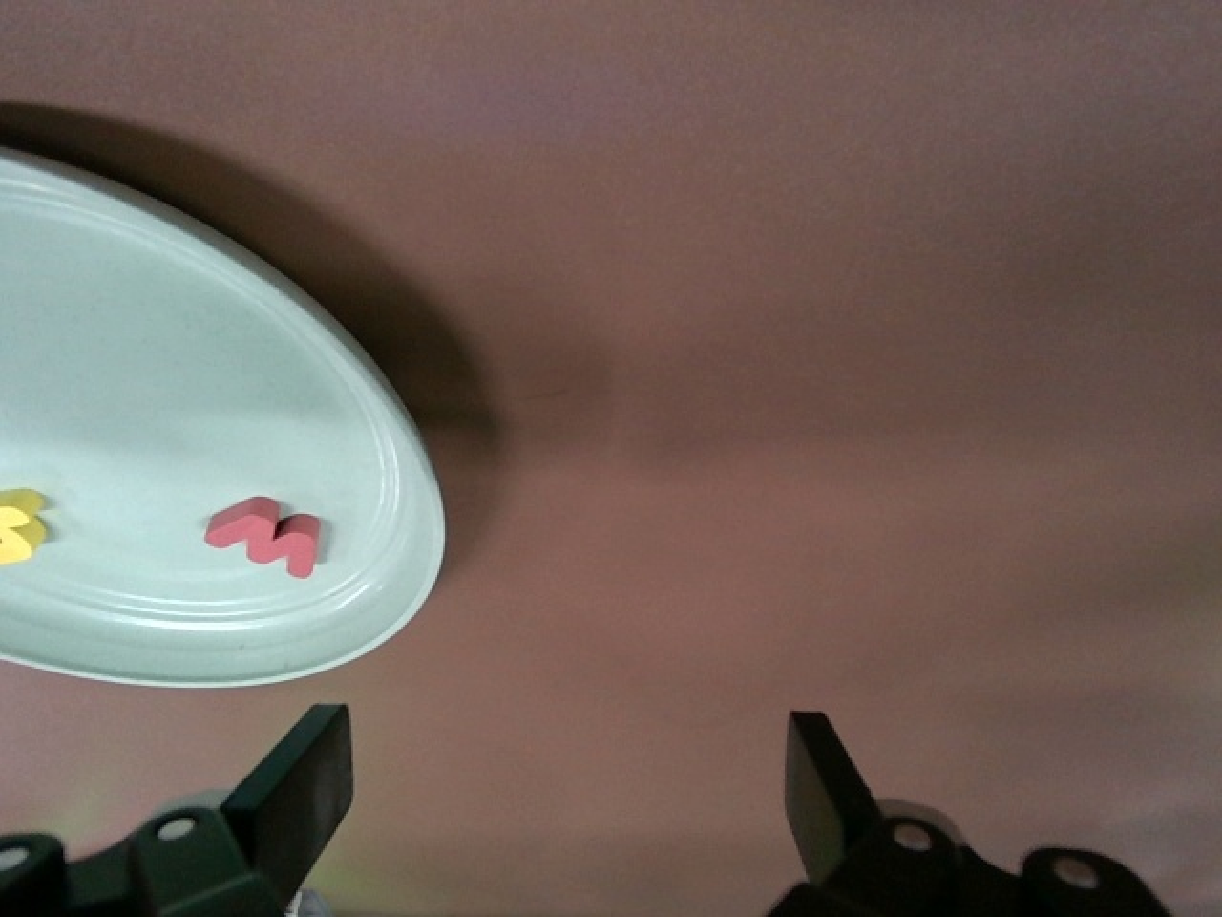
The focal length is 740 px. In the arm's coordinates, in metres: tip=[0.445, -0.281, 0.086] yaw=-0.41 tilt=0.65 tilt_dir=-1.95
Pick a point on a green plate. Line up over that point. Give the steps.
Green plate: at (392, 574)
Going straight down, the gripper lands at: (572, 460)
Error right in the picture ≈ -0.062 m
Error up in the picture ≈ -0.035 m
Picture right, in the arm's axes = (cos(yaw), sin(yaw)) = (cos(-0.41), sin(-0.41)) = (0.917, -0.399)
Picture up, in the arm's axes = (-sin(yaw), cos(yaw)) = (0.399, 0.917)
Move = error right × picture right + error up × picture up = -0.062 × (0.917, -0.399) + (-0.035) × (0.399, 0.917) = (-0.071, -0.007) m
New position = tip + move = (0.445, -0.281) + (-0.071, -0.007) = (0.374, -0.288) m
Length of the move = √((-0.071)² + (-0.007)²) = 0.071 m
Lined up to begin with (within 0.02 m)? 0.071 ≥ 0.02, so no
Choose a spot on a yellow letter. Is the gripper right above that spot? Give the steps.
Yellow letter: at (18, 524)
Going straight down, the gripper lands at: (572, 460)
Error right in the picture ≈ -0.173 m
Error up in the picture ≈ -0.008 m
Picture right, in the arm's axes = (cos(yaw), sin(yaw)) = (cos(-0.41), sin(-0.41)) = (0.917, -0.399)
Picture up, in the arm's axes = (-sin(yaw), cos(yaw)) = (0.399, 0.917)
Move = error right × picture right + error up × picture up = -0.173 × (0.917, -0.399) + (-0.008) × (0.399, 0.917) = (-0.162, 0.062) m
New position = tip + move = (0.445, -0.281) + (-0.162, 0.062) = (0.283, -0.219) m
Length of the move = √((-0.162)² + 0.062²) = 0.173 m
Lined up (within 0.02 m)? 0.173 ≥ 0.02, so no
